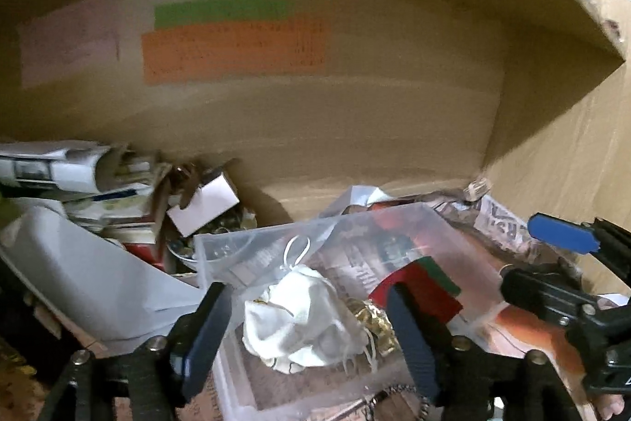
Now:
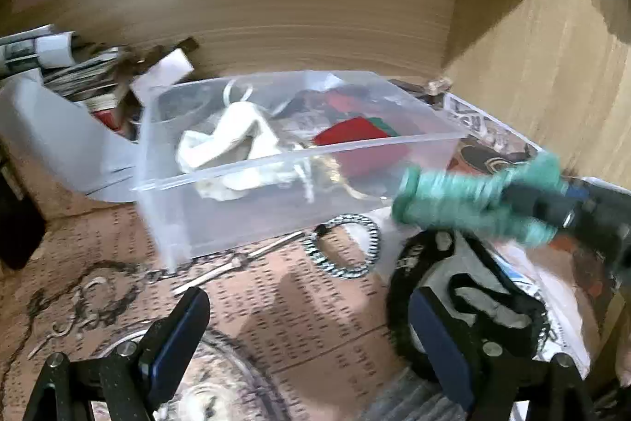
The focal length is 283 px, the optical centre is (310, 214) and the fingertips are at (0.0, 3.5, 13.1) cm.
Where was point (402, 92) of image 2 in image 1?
[453, 232]
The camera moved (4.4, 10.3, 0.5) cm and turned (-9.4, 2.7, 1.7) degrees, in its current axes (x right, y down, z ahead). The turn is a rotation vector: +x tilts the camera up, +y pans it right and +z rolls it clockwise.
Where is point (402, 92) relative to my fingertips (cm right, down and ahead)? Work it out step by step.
In image 1: (453, 232)
Lens distortion: too large to triangulate
Estimated depth ≈ 26.6 cm
Right of the camera ≈ 9.6 cm
Down from the camera ≈ -12.7 cm
Offset = (right, down, depth) − fingertips = (9.6, -12.7, 26.6) − (0.0, 3.5, 13.1) = (9.6, -16.2, 13.5) cm
Would closing now pinch that exact spot? no
